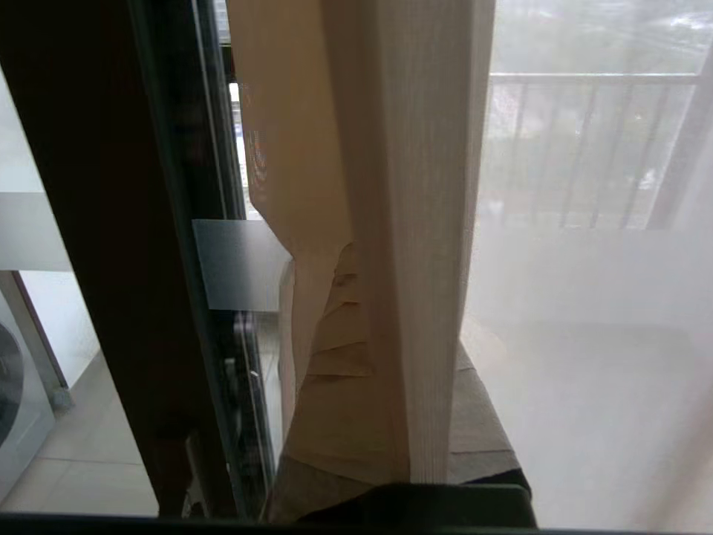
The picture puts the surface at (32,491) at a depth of 1503 mm.
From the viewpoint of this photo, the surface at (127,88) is 283 mm away.
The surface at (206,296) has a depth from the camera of 376 mm.
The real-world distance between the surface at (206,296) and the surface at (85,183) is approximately 119 mm.
